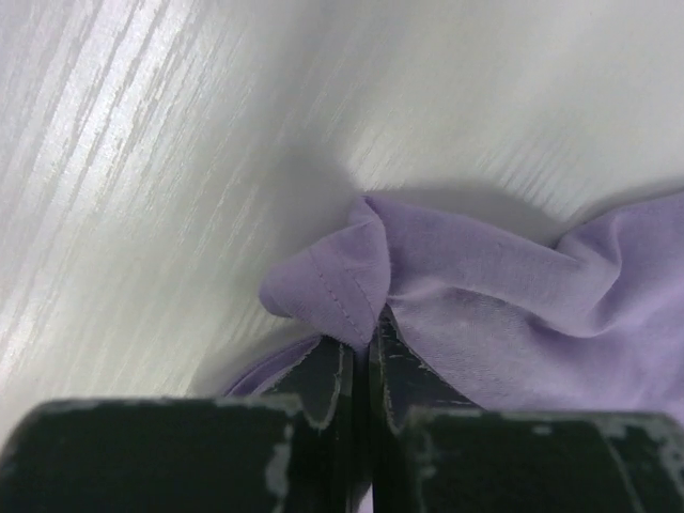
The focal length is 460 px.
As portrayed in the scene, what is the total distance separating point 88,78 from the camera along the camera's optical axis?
0.108m

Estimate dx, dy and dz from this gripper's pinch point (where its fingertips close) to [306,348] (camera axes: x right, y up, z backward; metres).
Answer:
(-0.019, -0.011, -0.002)

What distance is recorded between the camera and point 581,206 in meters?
0.146

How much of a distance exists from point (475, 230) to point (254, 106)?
0.071 meters

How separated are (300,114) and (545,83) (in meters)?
0.068

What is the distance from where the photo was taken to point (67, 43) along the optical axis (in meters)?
0.104

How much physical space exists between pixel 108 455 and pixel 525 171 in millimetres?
133

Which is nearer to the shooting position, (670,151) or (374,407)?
(374,407)

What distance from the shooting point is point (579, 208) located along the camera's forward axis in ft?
0.480

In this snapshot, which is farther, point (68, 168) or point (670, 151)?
point (670, 151)

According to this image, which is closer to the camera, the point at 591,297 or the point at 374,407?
the point at 374,407

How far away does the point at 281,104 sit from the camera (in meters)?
0.117

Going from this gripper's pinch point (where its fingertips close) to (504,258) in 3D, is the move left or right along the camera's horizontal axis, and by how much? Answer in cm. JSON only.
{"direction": "right", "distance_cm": 4.3}

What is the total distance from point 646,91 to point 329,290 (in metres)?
0.110

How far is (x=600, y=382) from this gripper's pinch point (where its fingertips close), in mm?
99

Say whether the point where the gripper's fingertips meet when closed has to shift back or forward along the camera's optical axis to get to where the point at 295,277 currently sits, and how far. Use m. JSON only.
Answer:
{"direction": "back", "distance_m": 0.023}

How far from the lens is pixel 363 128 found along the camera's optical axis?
0.403 ft

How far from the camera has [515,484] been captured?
29 millimetres

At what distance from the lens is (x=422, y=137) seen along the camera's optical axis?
0.126 metres

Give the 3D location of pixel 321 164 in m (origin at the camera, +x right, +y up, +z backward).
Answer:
(-0.005, 0.025, -0.126)

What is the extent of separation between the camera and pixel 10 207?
4.68 inches

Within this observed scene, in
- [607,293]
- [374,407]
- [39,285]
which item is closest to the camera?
[374,407]

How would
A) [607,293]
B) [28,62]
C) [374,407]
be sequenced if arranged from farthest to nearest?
[607,293] → [28,62] → [374,407]

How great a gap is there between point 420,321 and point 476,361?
0.027m

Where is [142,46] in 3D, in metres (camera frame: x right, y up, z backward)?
(-0.045, 0.047, -0.106)

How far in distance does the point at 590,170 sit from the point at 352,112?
0.078 m

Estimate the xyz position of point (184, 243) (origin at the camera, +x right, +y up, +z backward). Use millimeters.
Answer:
(-43, 4, -130)
